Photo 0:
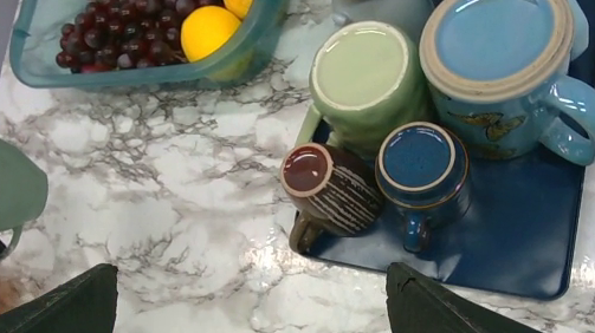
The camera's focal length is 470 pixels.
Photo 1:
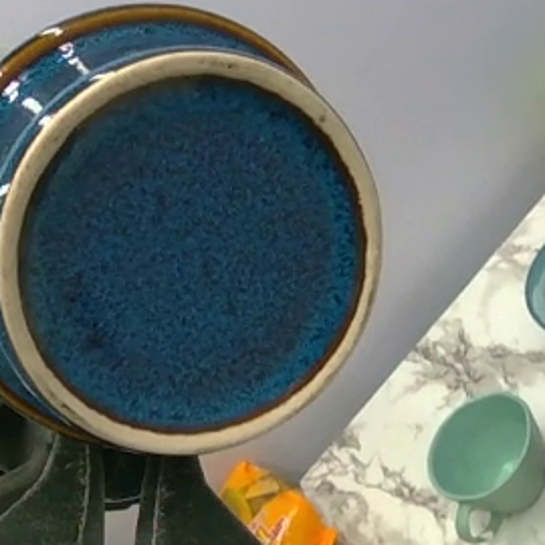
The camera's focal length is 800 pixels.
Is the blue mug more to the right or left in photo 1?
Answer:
left
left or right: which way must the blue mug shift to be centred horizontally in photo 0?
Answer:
left
